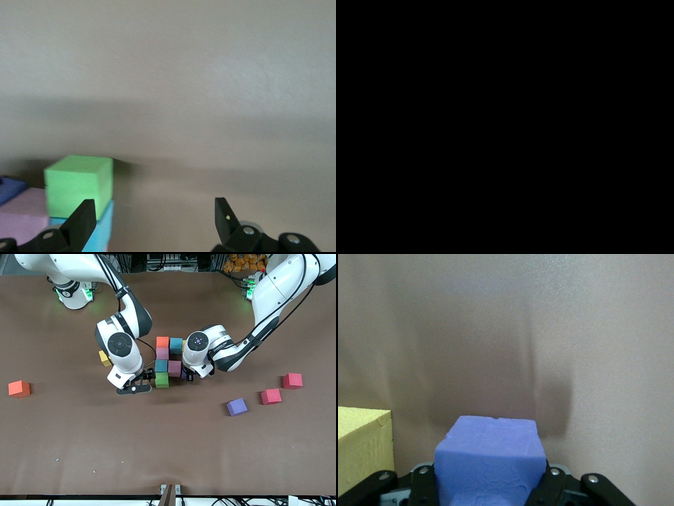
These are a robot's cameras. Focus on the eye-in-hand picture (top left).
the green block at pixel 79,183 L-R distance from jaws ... 9 cm to the left
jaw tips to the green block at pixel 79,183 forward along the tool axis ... 6 cm
